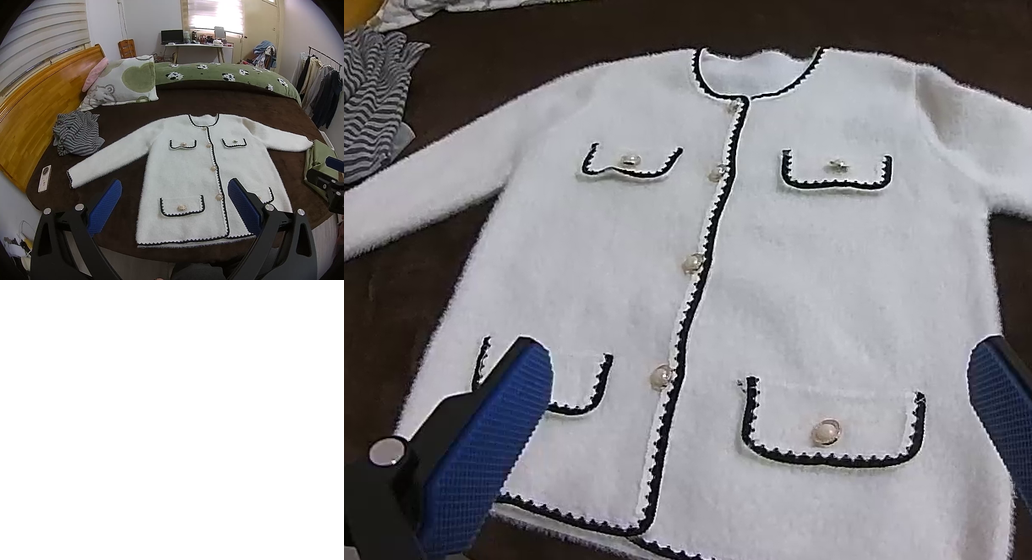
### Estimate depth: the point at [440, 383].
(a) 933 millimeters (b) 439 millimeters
b

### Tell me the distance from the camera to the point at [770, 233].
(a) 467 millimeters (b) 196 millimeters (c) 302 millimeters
a

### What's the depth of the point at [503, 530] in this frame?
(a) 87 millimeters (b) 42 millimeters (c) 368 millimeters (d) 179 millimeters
c

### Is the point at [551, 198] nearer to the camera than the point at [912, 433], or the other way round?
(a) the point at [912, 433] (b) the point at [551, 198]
a

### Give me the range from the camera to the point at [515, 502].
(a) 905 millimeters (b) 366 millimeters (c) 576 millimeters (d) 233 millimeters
b

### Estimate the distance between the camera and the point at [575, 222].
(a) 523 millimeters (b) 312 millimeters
a

